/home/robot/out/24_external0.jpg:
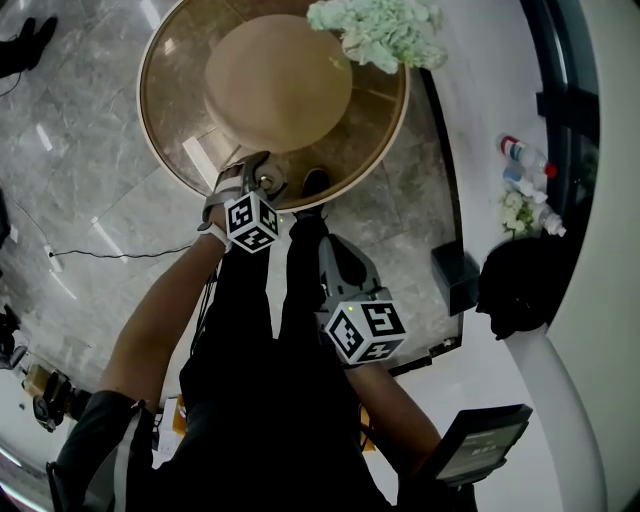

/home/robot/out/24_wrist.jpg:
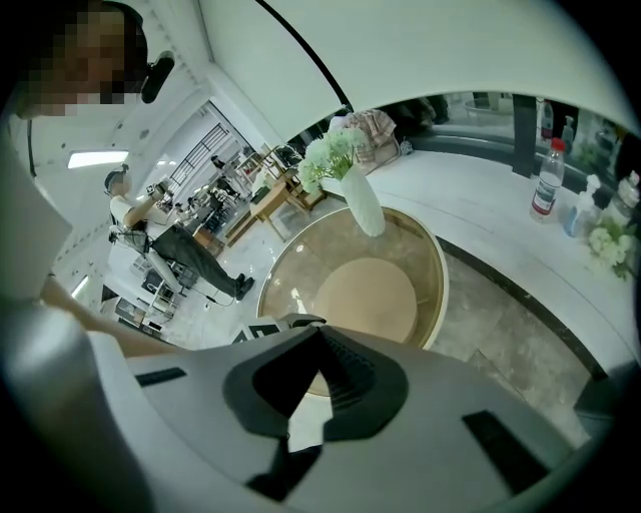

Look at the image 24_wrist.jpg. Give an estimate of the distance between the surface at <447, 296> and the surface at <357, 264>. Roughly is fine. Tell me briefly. Approximately 49 cm.
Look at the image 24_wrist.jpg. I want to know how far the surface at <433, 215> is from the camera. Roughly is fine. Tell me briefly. 58 cm or so.
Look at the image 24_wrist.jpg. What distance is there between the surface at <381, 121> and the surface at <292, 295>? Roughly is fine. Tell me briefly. Around 94 cm.
